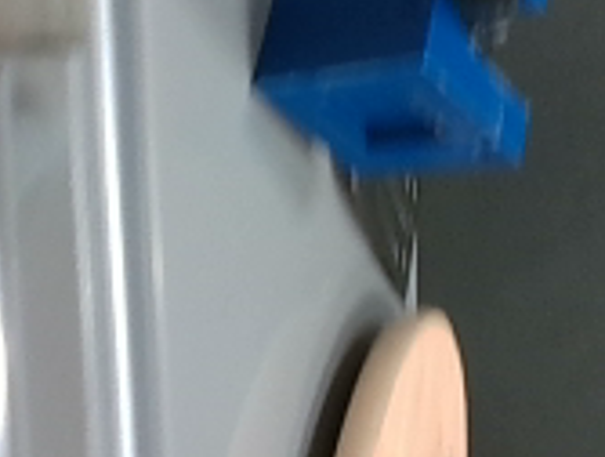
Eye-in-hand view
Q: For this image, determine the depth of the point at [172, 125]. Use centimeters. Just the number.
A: 19.1
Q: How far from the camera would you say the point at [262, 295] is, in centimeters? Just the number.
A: 23.3
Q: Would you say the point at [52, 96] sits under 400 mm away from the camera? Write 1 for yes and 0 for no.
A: 1
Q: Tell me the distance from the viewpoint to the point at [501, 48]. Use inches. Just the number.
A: 19.0
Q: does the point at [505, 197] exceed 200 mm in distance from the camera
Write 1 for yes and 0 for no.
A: 1
